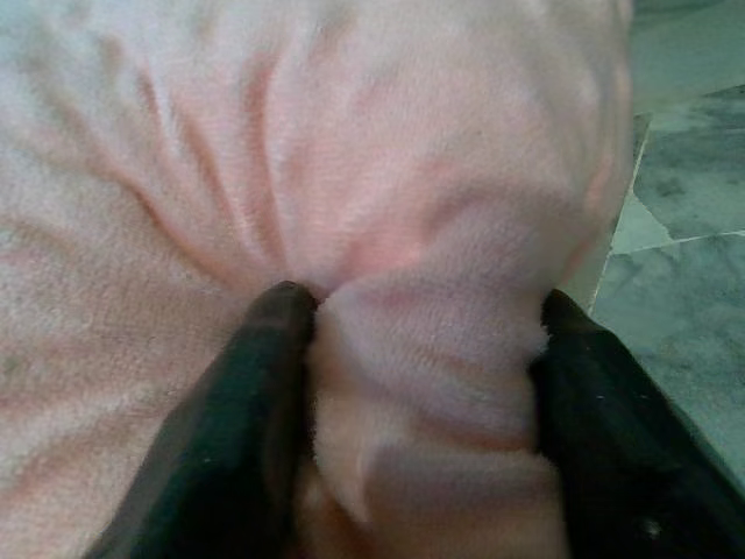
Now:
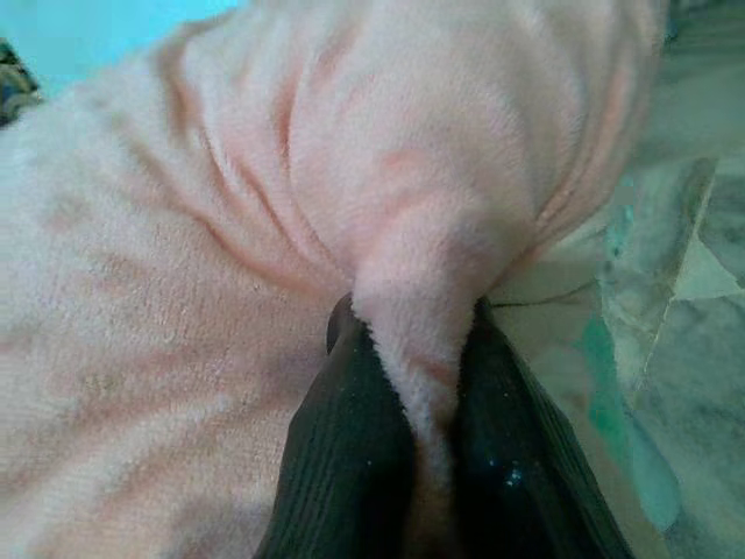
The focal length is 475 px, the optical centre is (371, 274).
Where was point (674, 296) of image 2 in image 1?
[612, 251]
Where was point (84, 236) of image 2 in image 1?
out of view
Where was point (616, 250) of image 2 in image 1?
hidden
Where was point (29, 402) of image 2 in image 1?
out of view
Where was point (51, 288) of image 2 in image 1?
out of view
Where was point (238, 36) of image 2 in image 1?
out of view
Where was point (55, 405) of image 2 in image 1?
out of view
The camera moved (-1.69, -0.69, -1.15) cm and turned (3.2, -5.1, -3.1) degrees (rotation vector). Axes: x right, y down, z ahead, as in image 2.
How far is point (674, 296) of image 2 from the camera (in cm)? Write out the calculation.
Same point in image 1: (612, 251)
Lens distortion: small
With the camera's turn undone = (612, 251) rotated by (-3.2, 5.1, 3.1) degrees = (668, 292)
Shift in x = 668 − 674 = -6 px, too small to triangulate
Depth ≈ 62.7 cm
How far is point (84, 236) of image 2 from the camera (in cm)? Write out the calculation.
Same point in image 1: out of view, so can't triangulate
Depth ≈ 10.2 cm
